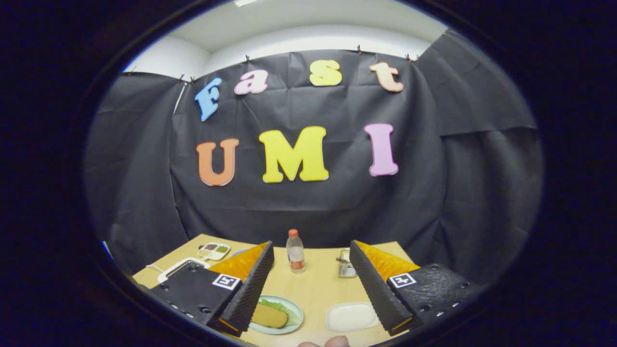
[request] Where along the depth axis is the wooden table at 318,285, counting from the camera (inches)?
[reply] 16.5 in
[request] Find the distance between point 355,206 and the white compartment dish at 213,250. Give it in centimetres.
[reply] 81.7 cm
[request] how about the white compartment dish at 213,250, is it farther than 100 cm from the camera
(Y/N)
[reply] N
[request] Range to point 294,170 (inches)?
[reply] 32.3 in
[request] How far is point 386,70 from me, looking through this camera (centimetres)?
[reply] 67.4 cm
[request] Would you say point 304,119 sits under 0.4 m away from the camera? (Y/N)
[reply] N
